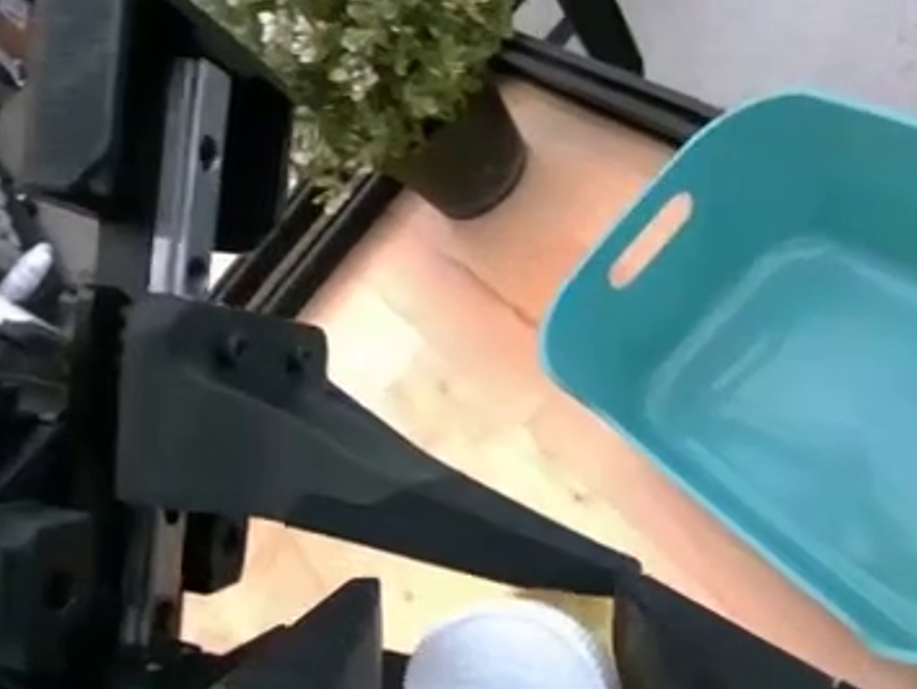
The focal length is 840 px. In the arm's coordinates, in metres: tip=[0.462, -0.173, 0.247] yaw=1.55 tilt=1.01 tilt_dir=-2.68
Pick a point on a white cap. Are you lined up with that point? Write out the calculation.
White cap: at (509, 677)
Spot straight below the gripper: (492, 608)
Offset right in the image ≈ 0.003 m
Offset up in the image ≈ -0.011 m
Image right, in the arm's axes = (cos(yaw), sin(yaw)) = (cos(1.55), sin(1.55)) = (0.021, 1.000)
Image up, in the arm's axes = (-sin(yaw), cos(yaw)) = (-1.000, 0.021)
Move = offset right × image right + offset up × image up = 0.003 × (0.021, 1.000) + (-0.011) × (-1.000, 0.021) = (0.011, 0.003) m
Goal = tip + move = (0.462, -0.173) + (0.011, 0.003) = (0.473, -0.170) m
Distance to move = √(0.011² + 0.003²) = 0.011 m
Lined up (within 0.02 m)? 0.011 < 0.02, so yes
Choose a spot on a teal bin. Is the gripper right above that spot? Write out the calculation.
Teal bin: at (913, 353)
Spot straight below the gripper: (492, 608)
Offset right in the image ≈ 0.055 m
Offset up in the image ≈ 0.159 m
Image right, in the arm's axes = (cos(yaw), sin(yaw)) = (cos(1.55), sin(1.55)) = (0.021, 1.000)
Image up, in the arm's axes = (-sin(yaw), cos(yaw)) = (-1.000, 0.021)
Move = offset right × image right + offset up × image up = 0.055 × (0.021, 1.000) + 0.159 × (-1.000, 0.021) = (-0.158, 0.058) m
Goal = tip + move = (0.462, -0.173) + (-0.158, 0.058) = (0.304, -0.115) m
Distance to move = √((-0.158)² + 0.058²) = 0.168 m
Lined up (within 0.02 m)? 0.168 ≥ 0.02, so no
